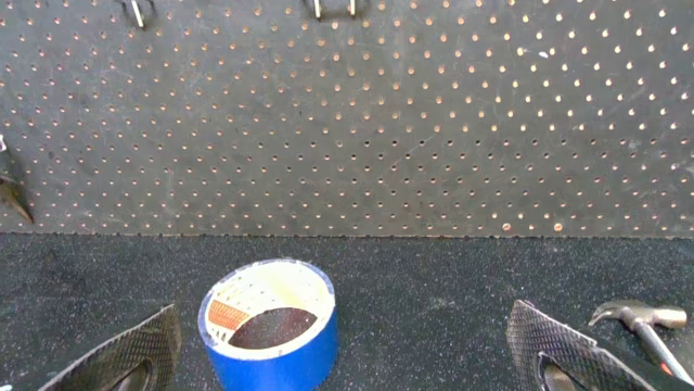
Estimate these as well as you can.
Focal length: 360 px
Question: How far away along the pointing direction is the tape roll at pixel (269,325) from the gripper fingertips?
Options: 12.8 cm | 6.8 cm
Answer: 12.8 cm

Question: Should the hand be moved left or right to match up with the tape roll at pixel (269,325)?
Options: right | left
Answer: left

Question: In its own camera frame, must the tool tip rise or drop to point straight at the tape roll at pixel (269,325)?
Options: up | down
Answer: down

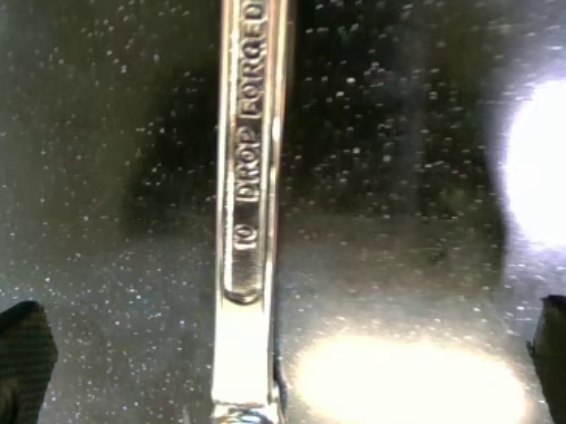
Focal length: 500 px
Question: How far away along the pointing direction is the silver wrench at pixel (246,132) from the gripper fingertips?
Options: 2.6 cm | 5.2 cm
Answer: 2.6 cm

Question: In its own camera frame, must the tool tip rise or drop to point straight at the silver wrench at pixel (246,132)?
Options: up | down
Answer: up

